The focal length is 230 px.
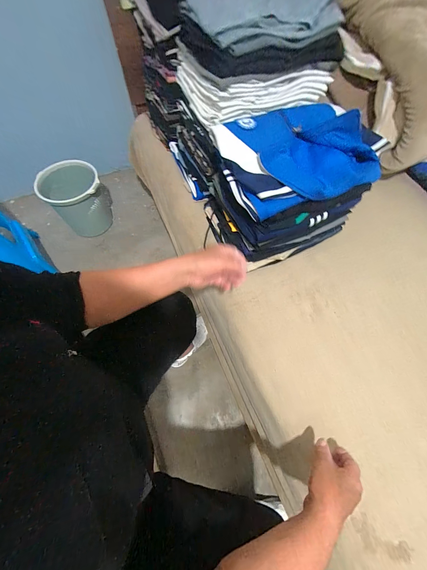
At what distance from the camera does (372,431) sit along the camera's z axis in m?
0.505

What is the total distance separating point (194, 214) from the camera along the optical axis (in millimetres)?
758

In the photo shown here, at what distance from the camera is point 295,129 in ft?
1.621

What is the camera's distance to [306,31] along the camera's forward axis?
47.7 centimetres

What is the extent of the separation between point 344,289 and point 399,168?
0.440 meters

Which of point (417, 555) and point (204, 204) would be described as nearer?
point (417, 555)

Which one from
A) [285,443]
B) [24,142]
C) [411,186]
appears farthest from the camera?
[24,142]

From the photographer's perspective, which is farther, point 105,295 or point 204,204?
point 204,204

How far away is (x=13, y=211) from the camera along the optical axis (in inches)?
46.24

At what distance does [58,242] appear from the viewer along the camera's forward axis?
45.45 inches

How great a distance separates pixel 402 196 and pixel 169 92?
85.6 centimetres

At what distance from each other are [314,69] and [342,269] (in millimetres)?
492

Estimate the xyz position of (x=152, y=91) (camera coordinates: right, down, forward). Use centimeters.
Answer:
(-21.9, -69.7, 83.5)

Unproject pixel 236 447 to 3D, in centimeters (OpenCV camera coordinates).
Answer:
(7.7, 53.7, 76.4)

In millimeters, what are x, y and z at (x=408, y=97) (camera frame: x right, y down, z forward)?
(535, -513, 634)

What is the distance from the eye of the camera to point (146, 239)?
1.144 metres

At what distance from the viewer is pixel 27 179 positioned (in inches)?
57.26

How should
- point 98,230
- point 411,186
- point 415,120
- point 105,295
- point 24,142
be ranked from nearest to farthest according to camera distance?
point 105,295, point 415,120, point 411,186, point 98,230, point 24,142

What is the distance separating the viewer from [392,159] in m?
0.701

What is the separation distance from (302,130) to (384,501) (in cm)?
76.4

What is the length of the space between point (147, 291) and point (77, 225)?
872 mm

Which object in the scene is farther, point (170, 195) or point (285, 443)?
point (170, 195)

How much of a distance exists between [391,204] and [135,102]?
1098mm
